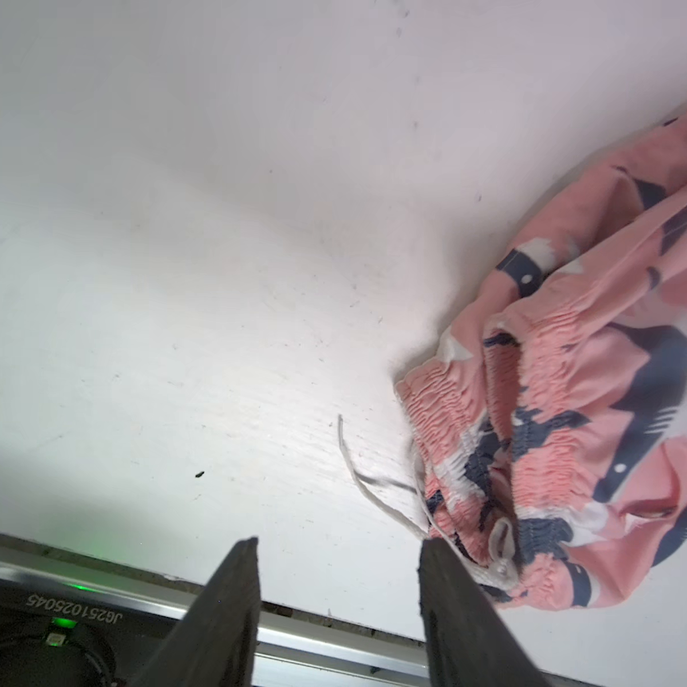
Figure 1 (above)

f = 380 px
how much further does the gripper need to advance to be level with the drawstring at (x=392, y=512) roughly 3.9 inches
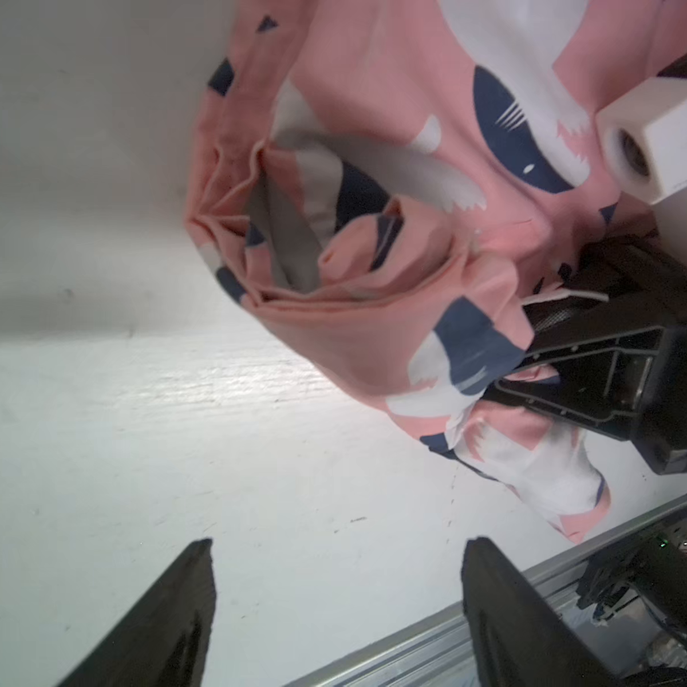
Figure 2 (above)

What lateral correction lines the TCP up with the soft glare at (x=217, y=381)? left by 1.9 inches
